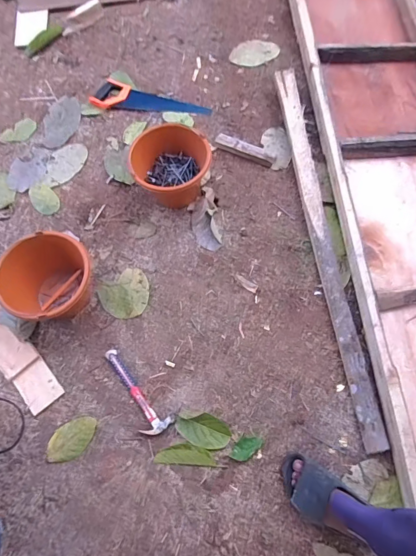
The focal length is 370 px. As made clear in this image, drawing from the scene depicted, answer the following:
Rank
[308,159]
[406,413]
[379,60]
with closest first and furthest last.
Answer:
[406,413]
[308,159]
[379,60]

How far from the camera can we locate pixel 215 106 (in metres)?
1.421

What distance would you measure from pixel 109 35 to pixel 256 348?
143.6cm

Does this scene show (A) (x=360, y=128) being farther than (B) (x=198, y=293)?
Yes

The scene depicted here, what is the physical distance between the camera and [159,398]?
1.003 meters

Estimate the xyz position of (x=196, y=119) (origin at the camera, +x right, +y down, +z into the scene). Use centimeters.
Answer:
(-4.0, -58.4, 139.7)

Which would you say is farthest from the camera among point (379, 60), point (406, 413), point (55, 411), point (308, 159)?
point (379, 60)

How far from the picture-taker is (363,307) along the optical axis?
1061 mm

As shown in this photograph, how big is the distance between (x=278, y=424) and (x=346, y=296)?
1.375 ft

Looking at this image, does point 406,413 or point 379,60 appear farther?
point 379,60

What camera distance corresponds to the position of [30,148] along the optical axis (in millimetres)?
1382

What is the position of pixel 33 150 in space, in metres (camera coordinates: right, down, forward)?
(-0.634, -0.460, 1.378)

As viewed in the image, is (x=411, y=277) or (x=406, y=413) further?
(x=411, y=277)

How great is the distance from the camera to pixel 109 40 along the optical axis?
1589 millimetres

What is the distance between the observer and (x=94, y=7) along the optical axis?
161.5cm

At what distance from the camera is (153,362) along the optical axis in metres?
1.047

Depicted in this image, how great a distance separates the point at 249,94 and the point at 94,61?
65.3 cm

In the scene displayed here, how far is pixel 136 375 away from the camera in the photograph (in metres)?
1.031

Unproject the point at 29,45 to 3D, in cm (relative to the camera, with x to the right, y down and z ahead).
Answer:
(-71.8, -93.3, 155.1)

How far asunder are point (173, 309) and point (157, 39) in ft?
3.852

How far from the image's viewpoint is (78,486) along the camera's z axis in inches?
36.73

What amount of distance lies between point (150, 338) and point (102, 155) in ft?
2.321

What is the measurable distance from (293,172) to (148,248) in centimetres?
56.8
